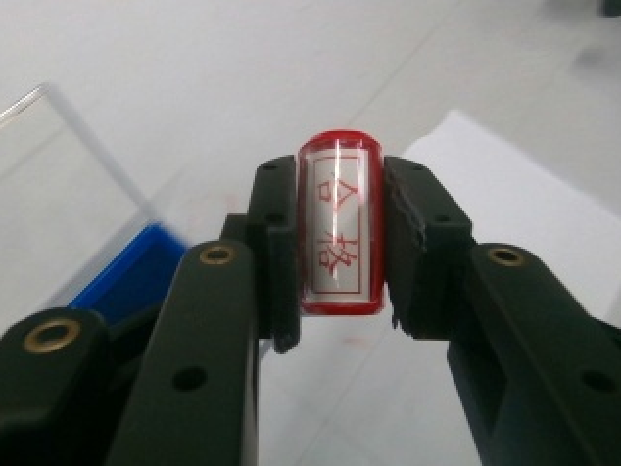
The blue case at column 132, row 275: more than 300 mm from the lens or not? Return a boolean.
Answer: false
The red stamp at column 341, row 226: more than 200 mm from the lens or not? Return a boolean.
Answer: false
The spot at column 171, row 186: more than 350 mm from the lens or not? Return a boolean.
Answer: false
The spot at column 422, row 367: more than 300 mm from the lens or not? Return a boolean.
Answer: false
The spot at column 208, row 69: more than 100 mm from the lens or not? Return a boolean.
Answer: true
